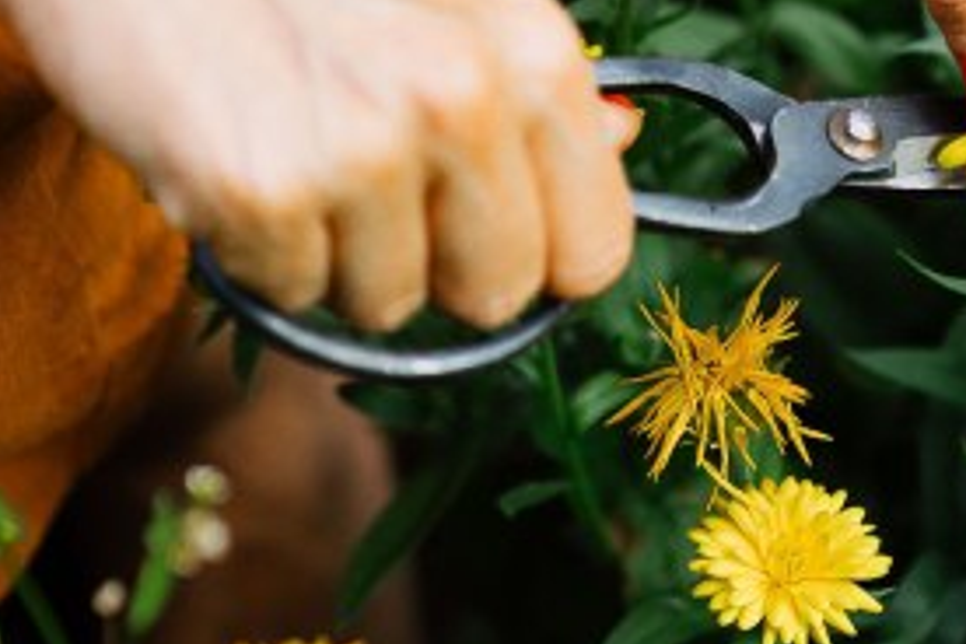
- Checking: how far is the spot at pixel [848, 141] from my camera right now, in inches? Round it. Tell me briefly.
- I'd say 46 inches.
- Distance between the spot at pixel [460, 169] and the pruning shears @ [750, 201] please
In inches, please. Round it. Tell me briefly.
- roughly 4 inches
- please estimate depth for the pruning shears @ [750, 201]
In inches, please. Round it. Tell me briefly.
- 45 inches from the camera.
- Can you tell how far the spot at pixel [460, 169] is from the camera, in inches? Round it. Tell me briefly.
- That's 42 inches.
